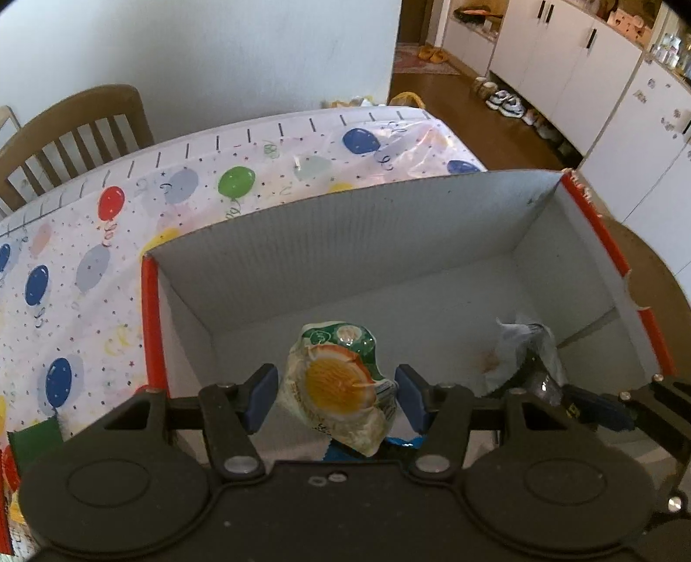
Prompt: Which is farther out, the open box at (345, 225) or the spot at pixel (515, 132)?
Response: spot at pixel (515, 132)

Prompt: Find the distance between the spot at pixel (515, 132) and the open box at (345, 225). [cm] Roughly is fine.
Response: 205

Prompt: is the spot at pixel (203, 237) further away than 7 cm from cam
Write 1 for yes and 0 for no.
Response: 1

